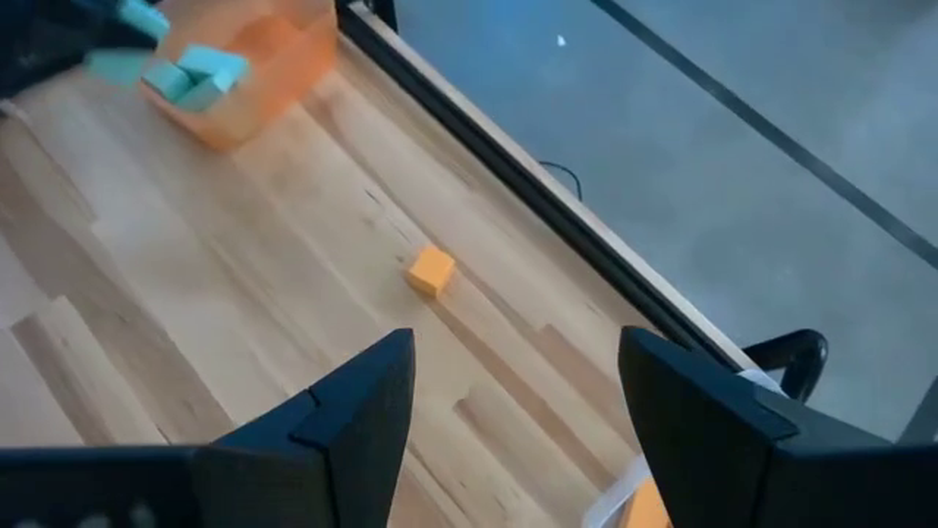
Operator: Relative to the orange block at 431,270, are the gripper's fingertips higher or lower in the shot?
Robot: lower
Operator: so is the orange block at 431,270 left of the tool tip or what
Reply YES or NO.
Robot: YES
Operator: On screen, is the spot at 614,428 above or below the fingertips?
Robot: below
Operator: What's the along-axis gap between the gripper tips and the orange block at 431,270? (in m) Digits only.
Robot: 0.286
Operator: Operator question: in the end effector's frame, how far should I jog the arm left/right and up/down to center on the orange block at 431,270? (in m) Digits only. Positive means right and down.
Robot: (-0.050, 0.091)
